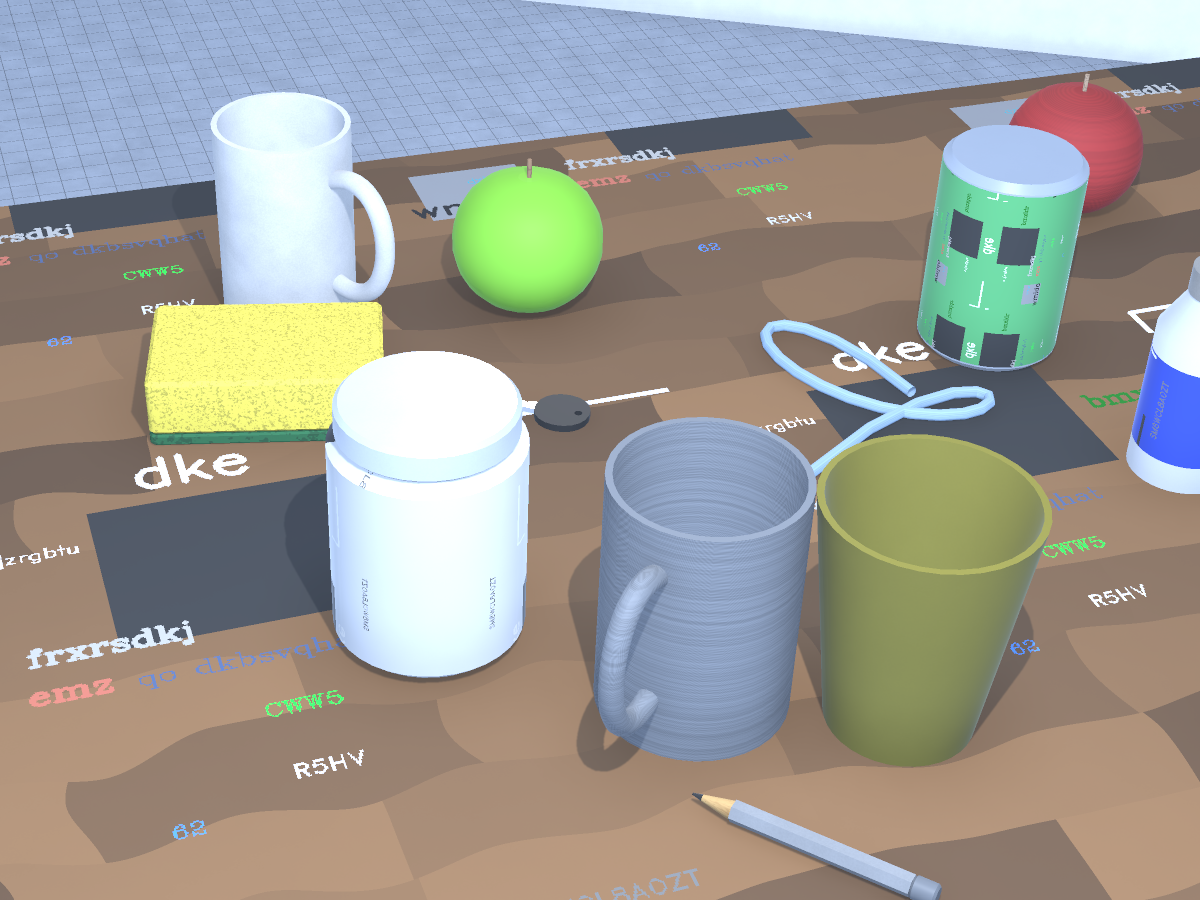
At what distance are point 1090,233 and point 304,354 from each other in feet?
1.59

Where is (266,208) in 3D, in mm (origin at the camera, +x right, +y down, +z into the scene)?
(-167, -121, 1025)

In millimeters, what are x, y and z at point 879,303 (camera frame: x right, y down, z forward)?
(154, -81, 1125)

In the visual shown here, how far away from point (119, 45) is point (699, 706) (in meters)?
2.87

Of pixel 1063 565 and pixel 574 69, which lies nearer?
pixel 1063 565

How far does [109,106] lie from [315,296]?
2330mm

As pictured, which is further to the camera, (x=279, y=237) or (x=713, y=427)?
(x=279, y=237)

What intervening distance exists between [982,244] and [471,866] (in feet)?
1.44

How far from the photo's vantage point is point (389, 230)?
102.6 cm

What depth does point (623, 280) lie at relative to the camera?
1.13 meters

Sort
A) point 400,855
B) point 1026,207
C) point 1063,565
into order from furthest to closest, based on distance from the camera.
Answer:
point 1026,207, point 1063,565, point 400,855

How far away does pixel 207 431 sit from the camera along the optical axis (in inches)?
38.80

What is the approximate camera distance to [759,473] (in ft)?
2.73

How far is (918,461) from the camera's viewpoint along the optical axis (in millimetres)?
829

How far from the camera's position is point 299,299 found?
105.7 centimetres

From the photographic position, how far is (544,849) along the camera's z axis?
78.2 centimetres

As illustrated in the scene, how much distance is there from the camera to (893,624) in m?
0.78

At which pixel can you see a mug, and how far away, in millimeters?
(293,203), 1024 millimeters
